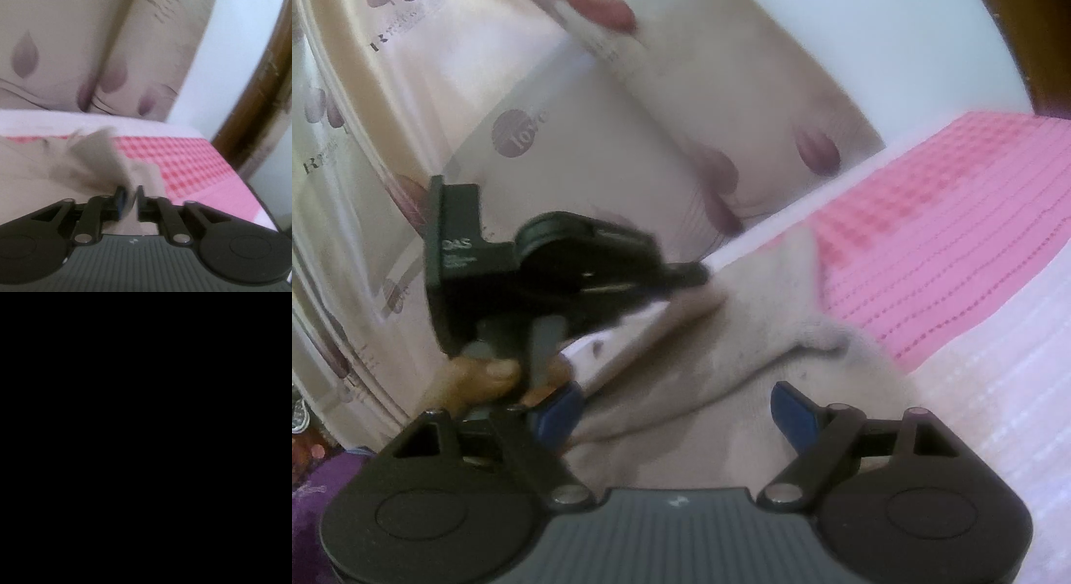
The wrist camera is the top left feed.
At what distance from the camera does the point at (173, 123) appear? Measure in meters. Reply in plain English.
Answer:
The camera is separated from the point at (173, 123) by 0.539 meters.
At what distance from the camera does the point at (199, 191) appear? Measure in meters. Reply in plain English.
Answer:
The camera is separated from the point at (199, 191) by 0.298 meters.
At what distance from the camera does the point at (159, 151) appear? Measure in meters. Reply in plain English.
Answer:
The camera is separated from the point at (159, 151) by 0.346 meters.
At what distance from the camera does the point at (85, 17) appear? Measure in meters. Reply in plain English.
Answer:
The camera is separated from the point at (85, 17) by 0.209 meters.
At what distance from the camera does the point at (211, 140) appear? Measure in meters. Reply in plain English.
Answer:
The camera is separated from the point at (211, 140) by 0.789 meters.
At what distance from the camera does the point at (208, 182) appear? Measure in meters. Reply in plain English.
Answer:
The camera is separated from the point at (208, 182) by 0.334 meters.
